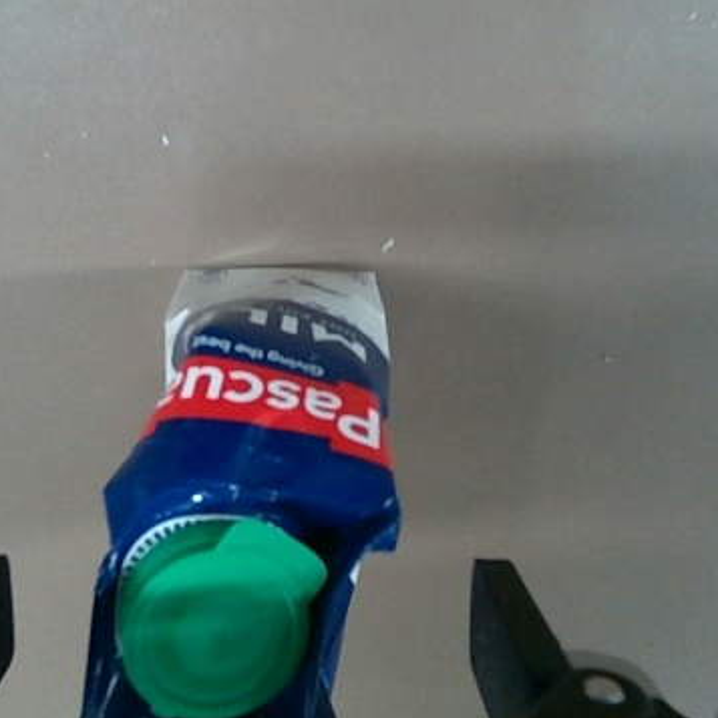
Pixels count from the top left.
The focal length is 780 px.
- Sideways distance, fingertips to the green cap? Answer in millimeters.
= left by 2
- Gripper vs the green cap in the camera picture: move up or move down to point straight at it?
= up
